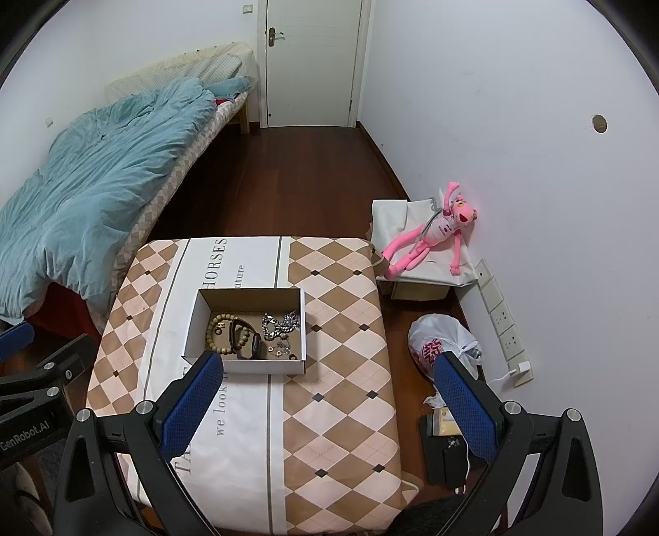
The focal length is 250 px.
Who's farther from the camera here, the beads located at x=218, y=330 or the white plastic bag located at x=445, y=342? The white plastic bag.
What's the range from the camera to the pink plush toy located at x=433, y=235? 34in.
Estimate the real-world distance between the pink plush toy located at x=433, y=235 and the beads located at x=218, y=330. 31in.
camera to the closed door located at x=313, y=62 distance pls 63in.
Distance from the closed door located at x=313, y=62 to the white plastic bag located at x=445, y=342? 92in.
